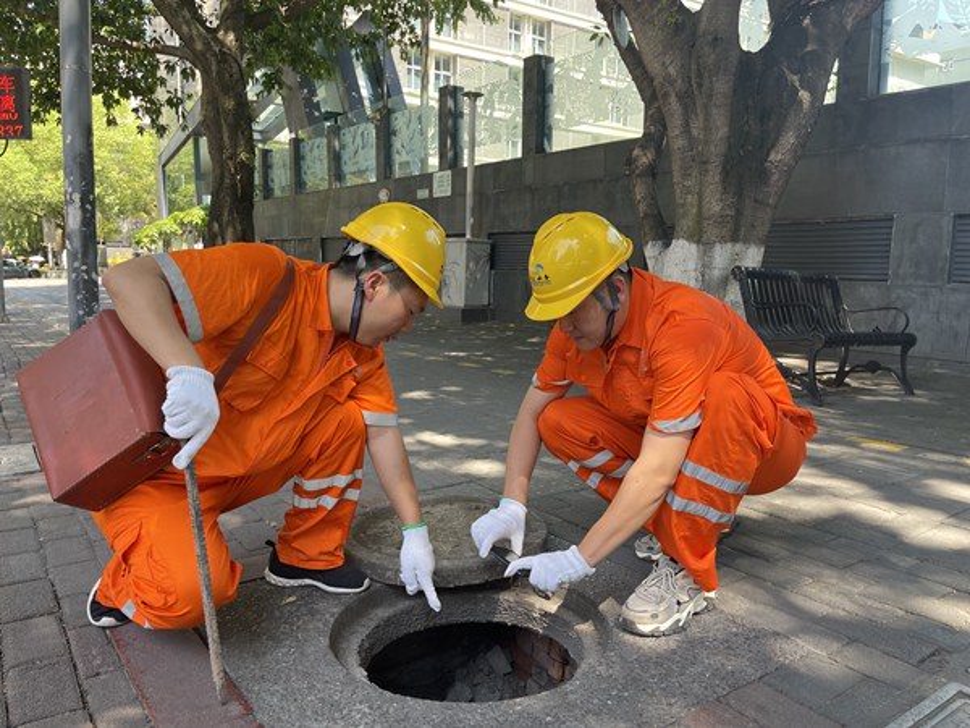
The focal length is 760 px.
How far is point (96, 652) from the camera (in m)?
2.062
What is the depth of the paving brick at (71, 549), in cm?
277.9
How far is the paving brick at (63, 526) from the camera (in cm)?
303.1
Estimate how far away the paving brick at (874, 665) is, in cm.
200.6
